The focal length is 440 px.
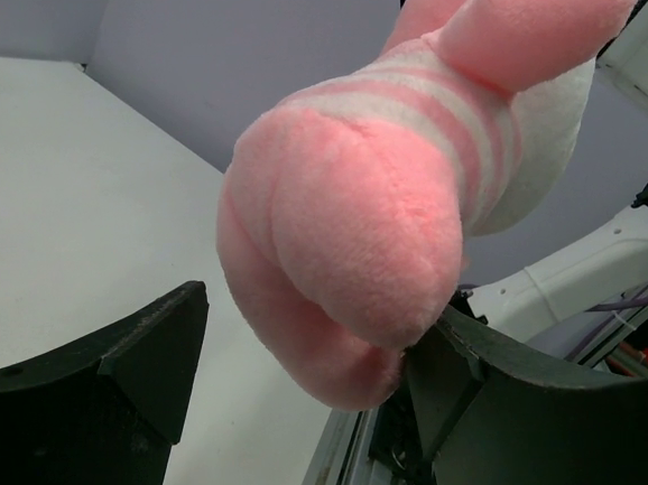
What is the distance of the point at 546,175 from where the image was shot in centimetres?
15.0

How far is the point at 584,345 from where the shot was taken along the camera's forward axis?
0.721 metres

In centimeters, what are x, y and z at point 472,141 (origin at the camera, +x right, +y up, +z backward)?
(3.6, 2.5, -10.7)

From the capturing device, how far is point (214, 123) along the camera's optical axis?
2.640ft

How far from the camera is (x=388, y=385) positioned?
0.123 meters

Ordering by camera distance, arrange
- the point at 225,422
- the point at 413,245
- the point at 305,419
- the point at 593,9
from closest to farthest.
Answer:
the point at 413,245 < the point at 593,9 < the point at 225,422 < the point at 305,419

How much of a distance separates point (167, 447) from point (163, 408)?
18 millimetres

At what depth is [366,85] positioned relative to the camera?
102 millimetres

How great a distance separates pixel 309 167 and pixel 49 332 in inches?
13.89

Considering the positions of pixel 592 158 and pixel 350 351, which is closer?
pixel 350 351

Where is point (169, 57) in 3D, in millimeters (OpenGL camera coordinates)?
(-281, 336, -788)

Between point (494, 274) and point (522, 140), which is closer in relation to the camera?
point (522, 140)

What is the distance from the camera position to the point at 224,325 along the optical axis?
0.466 meters

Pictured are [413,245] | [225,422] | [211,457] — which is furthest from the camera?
[225,422]

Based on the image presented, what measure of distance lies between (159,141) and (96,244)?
1.050ft

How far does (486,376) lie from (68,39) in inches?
36.49

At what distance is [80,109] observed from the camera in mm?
661

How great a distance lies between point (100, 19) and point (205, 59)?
225 millimetres

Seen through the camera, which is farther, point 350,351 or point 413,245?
point 350,351

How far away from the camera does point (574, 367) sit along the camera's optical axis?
0.077 metres

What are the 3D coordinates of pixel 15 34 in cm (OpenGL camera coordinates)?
(-49.1, 33.1, -68.1)

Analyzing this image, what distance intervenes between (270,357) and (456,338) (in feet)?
1.268

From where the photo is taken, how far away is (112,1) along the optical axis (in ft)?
2.572
